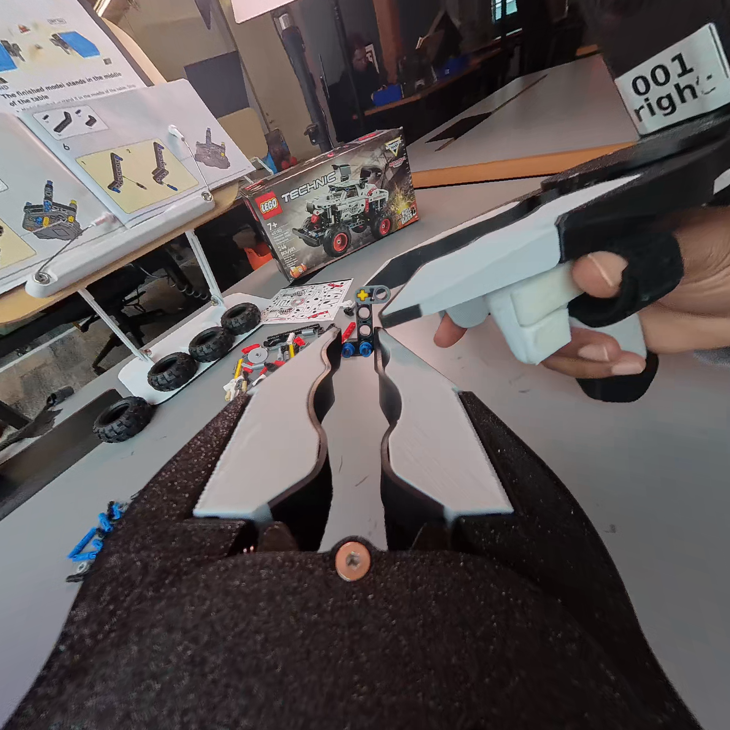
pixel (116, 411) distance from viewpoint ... 353 mm.
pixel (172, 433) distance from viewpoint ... 330 mm.
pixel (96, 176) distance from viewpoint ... 321 mm.
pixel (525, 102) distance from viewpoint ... 890 mm.
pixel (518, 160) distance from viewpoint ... 549 mm.
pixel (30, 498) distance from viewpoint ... 318 mm.
